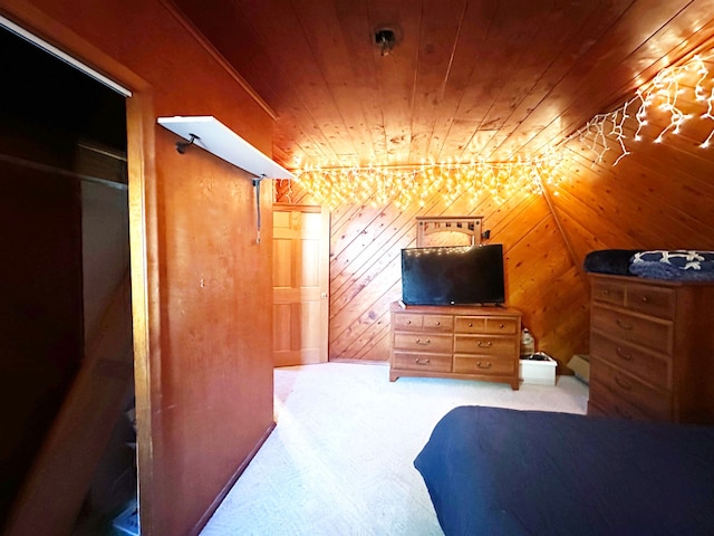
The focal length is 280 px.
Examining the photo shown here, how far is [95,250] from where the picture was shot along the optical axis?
1.50m

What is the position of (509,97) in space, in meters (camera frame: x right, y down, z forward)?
(1.01, -1.13, 1.84)

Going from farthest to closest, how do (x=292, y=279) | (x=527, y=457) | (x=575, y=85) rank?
(x=292, y=279) > (x=575, y=85) > (x=527, y=457)

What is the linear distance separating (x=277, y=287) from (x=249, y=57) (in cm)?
247

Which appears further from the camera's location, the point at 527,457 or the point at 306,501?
the point at 306,501

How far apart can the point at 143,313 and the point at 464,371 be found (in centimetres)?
287

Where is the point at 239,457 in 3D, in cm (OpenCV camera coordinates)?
(-75, 120, 176)

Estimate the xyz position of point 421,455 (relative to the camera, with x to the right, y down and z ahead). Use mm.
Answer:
(337, 981, 1455)

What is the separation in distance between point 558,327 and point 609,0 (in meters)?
3.13

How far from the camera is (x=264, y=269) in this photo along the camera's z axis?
2.00 m

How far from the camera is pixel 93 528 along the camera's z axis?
1.32 m

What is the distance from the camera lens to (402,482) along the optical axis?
5.66 feet

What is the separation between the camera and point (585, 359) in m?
3.12

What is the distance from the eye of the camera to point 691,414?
5.04ft

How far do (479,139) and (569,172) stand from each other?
893mm

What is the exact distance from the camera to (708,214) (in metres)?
1.57

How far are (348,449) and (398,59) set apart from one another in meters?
2.49

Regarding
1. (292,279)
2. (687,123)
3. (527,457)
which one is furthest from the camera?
(292,279)

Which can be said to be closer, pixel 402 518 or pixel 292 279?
pixel 402 518

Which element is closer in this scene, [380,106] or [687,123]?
[687,123]

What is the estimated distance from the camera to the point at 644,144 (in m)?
1.62

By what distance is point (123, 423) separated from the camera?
146cm

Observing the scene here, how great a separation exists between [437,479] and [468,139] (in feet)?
8.47
